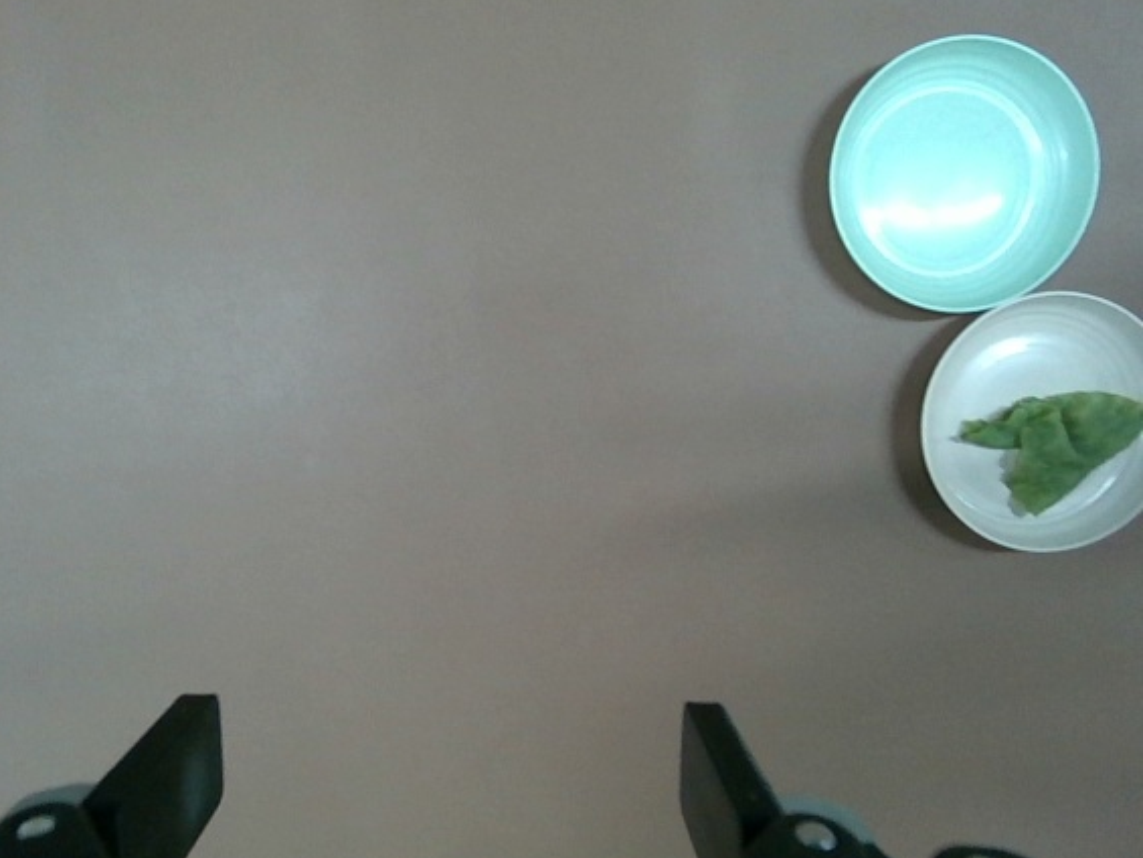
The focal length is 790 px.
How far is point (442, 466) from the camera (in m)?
0.615
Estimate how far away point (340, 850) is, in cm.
64.3
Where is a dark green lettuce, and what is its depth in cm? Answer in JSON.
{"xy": [1059, 444], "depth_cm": 58.9}
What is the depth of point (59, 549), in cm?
61.9
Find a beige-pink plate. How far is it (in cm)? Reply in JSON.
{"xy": [1032, 347], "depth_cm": 59.8}
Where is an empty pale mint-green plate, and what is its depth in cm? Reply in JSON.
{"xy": [961, 175], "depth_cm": 58.9}
